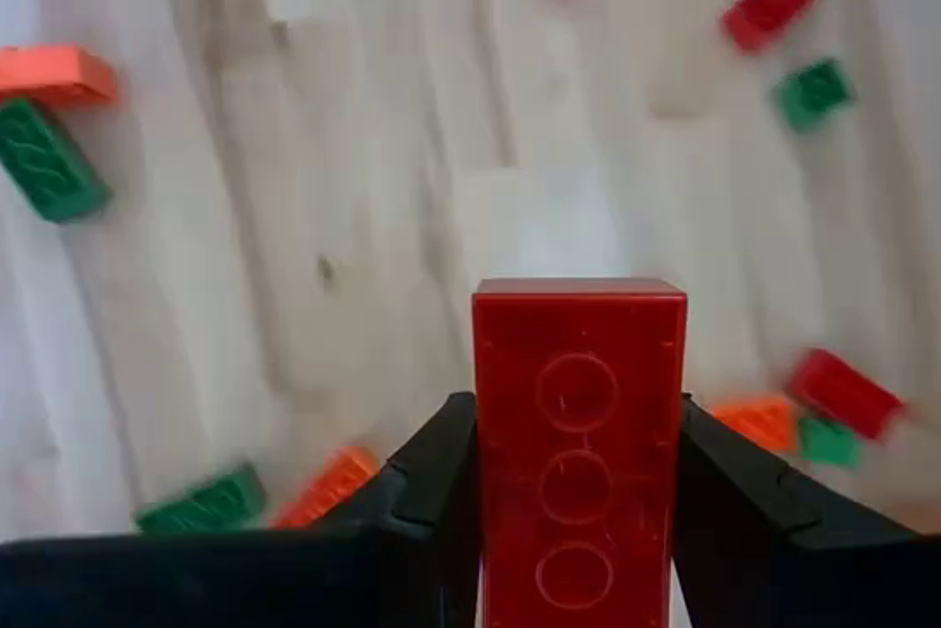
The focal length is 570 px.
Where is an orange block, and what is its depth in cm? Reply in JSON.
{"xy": [56, 75], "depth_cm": 30.3}
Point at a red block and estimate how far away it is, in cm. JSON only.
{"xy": [826, 386], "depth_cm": 34.2}
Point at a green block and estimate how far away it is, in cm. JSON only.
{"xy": [33, 147], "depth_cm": 31.3}
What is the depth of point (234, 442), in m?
0.344
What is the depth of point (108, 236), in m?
0.337
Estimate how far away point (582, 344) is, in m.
0.079
